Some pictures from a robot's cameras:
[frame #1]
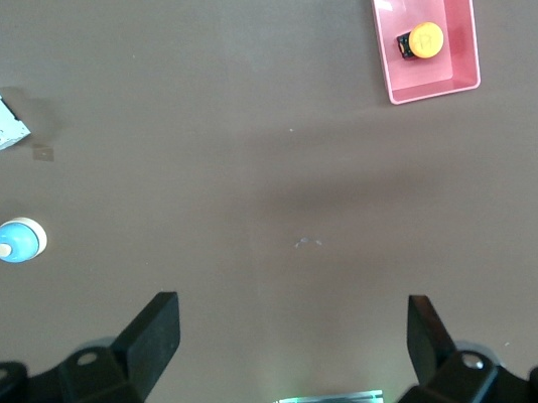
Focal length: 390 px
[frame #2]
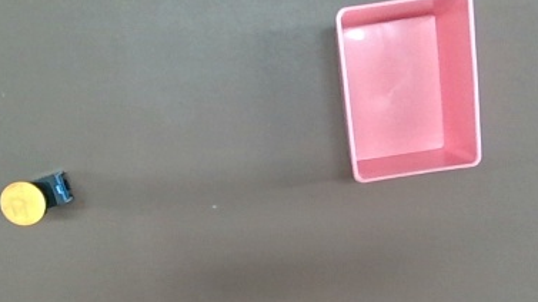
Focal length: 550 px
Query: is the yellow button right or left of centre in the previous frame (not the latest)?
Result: right
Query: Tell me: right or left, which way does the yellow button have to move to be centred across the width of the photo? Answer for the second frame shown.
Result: right
